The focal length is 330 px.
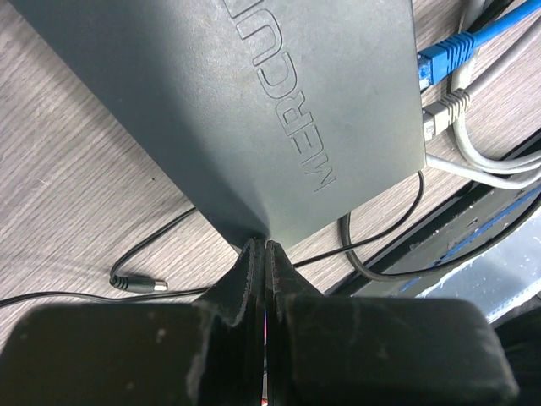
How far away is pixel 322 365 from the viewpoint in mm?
30

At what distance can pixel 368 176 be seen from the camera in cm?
15.0

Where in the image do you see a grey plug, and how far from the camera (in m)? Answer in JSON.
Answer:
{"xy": [439, 106], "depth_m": 0.159}

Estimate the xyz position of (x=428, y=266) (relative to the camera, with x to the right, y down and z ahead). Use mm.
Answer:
(165, 65, 348)

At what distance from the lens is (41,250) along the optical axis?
0.15 meters

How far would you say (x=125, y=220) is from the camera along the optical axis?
0.507 ft

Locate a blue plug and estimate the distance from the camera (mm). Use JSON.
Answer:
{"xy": [444, 53], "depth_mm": 133}

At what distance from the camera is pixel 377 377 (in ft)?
0.10

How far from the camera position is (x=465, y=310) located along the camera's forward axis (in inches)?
1.35

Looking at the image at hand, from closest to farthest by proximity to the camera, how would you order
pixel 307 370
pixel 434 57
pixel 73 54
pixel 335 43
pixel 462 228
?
pixel 307 370 → pixel 73 54 → pixel 335 43 → pixel 434 57 → pixel 462 228

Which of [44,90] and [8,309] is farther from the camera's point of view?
[8,309]

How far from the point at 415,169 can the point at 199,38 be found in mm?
115

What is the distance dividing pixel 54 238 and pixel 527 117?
1.039 ft

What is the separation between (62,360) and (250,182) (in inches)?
3.93

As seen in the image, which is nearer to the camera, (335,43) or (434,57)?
(335,43)

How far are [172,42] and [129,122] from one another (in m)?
0.03

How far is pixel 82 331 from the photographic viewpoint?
3.2 cm

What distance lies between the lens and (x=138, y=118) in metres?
0.10

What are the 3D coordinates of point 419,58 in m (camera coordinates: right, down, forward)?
(0.060, -0.059, 0.134)
